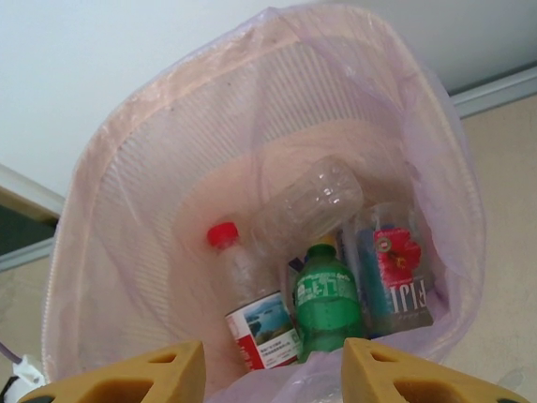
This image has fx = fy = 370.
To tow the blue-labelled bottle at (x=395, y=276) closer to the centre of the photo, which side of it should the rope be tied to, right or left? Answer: left
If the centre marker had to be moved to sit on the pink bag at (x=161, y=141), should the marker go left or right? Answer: left
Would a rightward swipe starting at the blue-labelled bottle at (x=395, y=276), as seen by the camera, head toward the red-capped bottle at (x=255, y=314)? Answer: no
